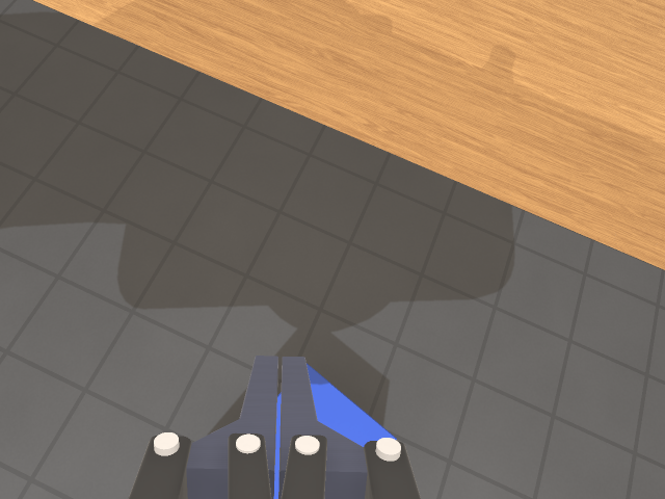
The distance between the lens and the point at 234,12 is 1.3 m.
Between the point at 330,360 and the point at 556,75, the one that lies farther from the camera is the point at 556,75.
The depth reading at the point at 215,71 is 1.2 m.
